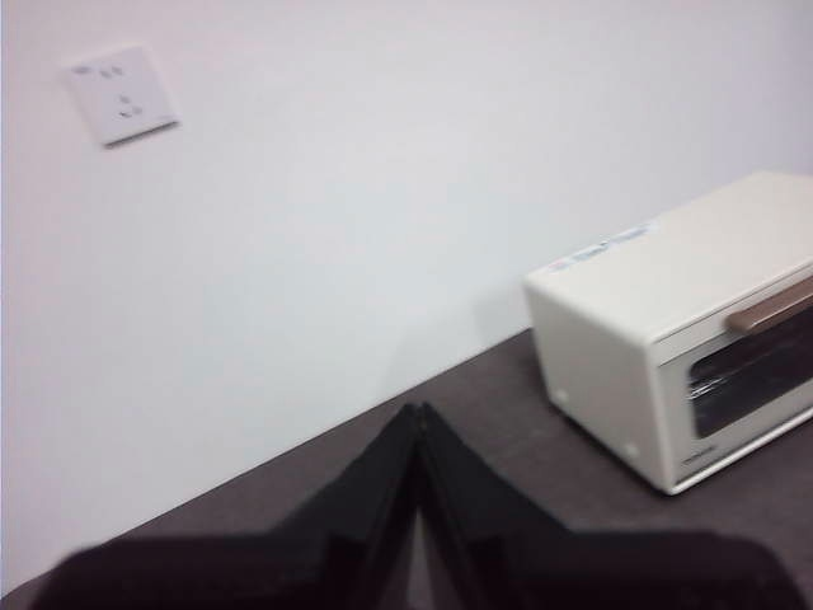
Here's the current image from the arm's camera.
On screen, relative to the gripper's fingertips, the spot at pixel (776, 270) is higher.
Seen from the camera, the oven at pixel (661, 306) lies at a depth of 50.7 centimeters.
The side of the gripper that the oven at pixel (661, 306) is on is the right.
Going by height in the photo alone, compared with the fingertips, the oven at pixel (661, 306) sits higher.
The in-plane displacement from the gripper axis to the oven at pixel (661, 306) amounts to 21.3 centimeters right and 10.7 centimeters down.
